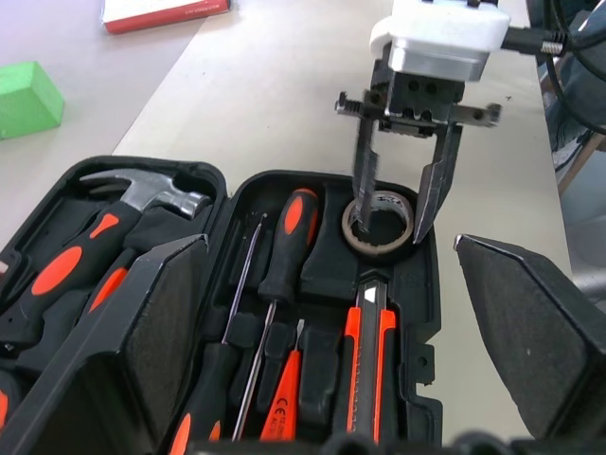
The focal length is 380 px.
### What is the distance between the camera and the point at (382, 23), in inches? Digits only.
6.4

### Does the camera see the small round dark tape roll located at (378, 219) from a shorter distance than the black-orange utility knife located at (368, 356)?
no

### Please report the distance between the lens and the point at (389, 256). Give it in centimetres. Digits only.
22.2

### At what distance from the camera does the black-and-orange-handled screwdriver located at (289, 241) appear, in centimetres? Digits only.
22.7

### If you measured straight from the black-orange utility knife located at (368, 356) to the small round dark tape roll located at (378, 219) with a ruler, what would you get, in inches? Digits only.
3.5

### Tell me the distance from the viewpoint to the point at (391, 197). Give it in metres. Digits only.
0.240

